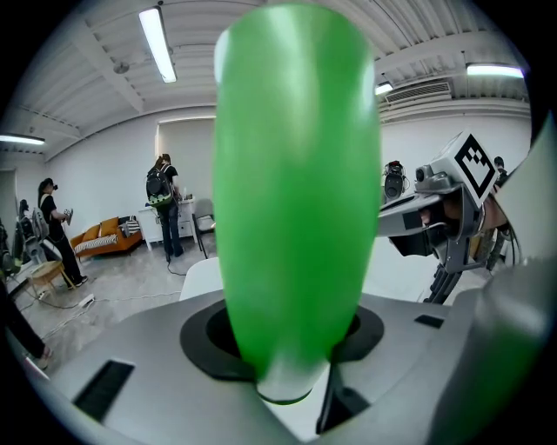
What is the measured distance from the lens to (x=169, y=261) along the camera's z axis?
1.532 metres

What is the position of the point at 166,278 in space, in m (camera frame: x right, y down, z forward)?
(-1.351, 0.689, 1.206)

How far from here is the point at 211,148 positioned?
2.361 m

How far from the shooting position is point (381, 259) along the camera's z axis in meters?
0.539

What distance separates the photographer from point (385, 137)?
232.3cm

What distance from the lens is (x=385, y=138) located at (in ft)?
7.650

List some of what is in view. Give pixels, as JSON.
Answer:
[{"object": "bottle", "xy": [296, 191]}]

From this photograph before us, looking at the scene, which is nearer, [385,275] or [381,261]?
[385,275]

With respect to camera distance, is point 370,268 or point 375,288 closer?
point 375,288

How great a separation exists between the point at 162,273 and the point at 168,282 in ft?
0.856

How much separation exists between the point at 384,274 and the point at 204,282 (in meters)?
0.731

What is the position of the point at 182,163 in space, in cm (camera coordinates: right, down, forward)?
(-198.7, -117.1, 219.2)

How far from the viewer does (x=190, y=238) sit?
7.509ft

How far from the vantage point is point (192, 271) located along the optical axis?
511 millimetres

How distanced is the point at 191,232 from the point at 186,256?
0.591m

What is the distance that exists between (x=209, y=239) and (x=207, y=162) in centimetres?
159.8

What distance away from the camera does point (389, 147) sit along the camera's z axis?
7.539 ft
